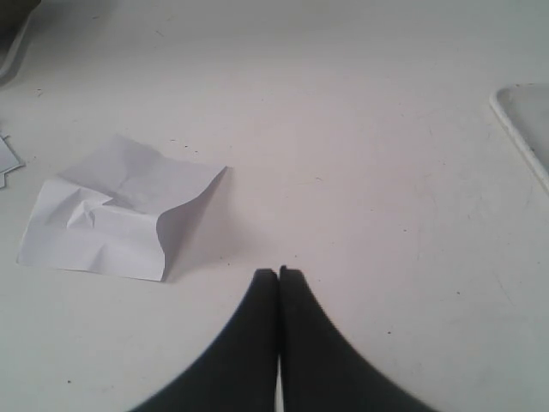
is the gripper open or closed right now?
it looks closed
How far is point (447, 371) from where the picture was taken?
0.229 m
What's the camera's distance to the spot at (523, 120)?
0.393 m
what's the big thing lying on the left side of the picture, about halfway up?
it's a creased sheet of white paper.
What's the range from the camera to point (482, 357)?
0.234 m
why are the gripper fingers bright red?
they're not red, they're black
